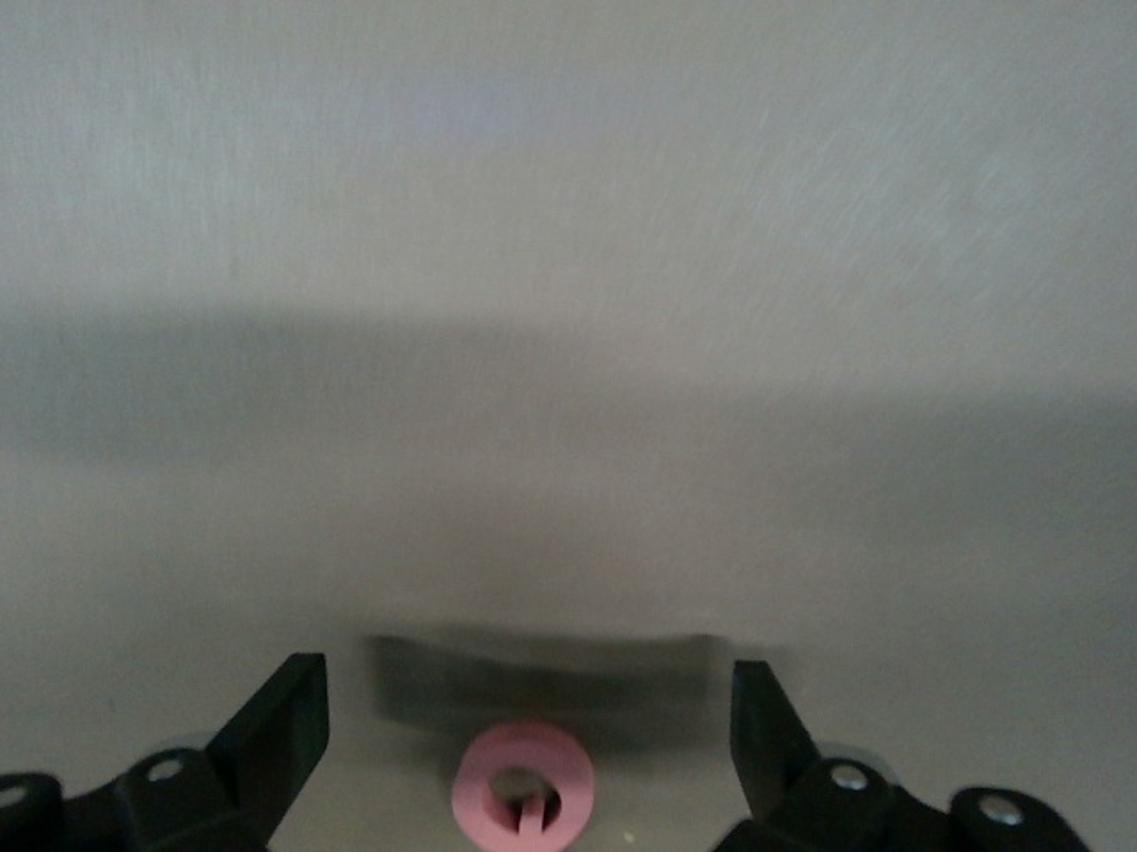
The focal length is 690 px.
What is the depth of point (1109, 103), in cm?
13.4
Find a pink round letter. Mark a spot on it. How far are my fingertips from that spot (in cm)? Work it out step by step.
Where the fingertips would meet: at (530, 693), depth ≈ 16.4 cm
Pink round letter: at (471, 804), depth ≈ 15.9 cm
Forward = object depth − fingertip depth = 15.9 − 16.4 = -0.5 cm
Right of the fingertips ≈ -1.3 cm
Down from the fingertips ≈ 2.4 cm
Distance = √(forward² + right² + down²) = √((-0.5)² + (-1.3)² + 2.4²) = 2.8 cm
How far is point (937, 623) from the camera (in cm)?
15.6
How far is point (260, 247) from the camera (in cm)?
14.1
